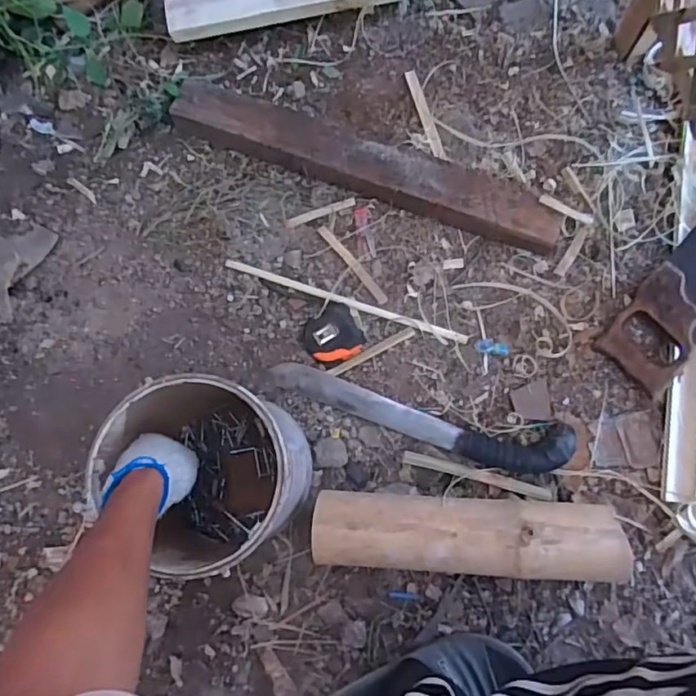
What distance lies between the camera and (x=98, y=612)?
1.071 feet

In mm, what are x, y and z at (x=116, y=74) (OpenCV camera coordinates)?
(-325, -384, 776)

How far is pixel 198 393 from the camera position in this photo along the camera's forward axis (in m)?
0.690

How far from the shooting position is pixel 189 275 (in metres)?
0.741

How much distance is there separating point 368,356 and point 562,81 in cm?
45.4

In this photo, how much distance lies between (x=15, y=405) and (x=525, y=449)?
636 millimetres

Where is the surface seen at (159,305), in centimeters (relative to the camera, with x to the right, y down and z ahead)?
(-24.9, -5.7, 73.1)

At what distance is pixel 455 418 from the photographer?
69.1 centimetres

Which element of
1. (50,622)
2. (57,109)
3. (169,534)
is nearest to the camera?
(50,622)

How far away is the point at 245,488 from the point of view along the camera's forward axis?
675 millimetres

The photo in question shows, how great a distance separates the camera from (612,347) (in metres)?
0.666

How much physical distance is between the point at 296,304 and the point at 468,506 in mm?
336

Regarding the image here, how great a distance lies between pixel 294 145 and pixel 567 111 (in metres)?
0.366

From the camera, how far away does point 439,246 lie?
2.394ft

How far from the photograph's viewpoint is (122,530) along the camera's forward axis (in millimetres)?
399

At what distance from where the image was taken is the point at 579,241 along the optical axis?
0.707 m

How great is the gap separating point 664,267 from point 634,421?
19.0cm

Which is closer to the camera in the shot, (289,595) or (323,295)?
(289,595)

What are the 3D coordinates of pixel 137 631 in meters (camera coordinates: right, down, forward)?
(-0.130, 0.175, 0.342)

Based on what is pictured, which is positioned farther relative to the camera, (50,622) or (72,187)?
(72,187)

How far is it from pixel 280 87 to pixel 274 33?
8.2 centimetres

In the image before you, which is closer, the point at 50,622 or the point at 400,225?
the point at 50,622

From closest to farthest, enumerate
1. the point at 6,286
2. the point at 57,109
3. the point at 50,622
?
the point at 50,622, the point at 6,286, the point at 57,109
